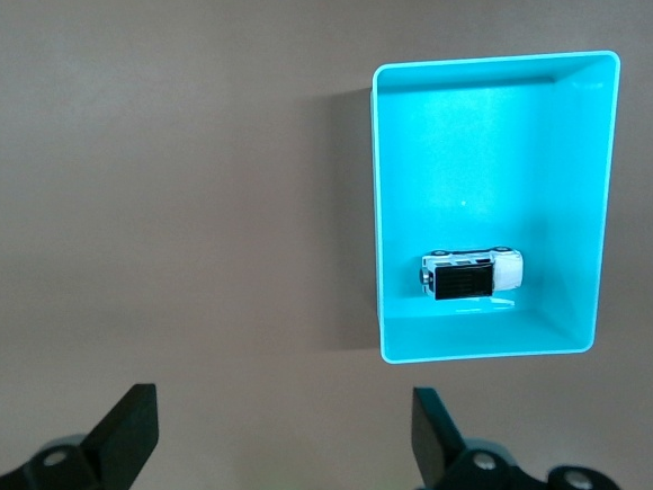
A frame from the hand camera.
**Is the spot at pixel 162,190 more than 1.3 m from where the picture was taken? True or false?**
False

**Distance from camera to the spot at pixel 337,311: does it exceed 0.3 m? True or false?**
True

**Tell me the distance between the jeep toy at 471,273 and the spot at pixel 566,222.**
0.130 m

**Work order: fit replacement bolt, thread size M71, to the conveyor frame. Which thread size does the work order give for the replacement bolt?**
Thread size M71

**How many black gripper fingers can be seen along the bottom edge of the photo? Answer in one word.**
Two

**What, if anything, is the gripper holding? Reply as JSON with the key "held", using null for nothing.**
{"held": null}

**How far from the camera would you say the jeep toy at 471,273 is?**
0.518 m

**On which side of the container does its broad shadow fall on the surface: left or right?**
The left side

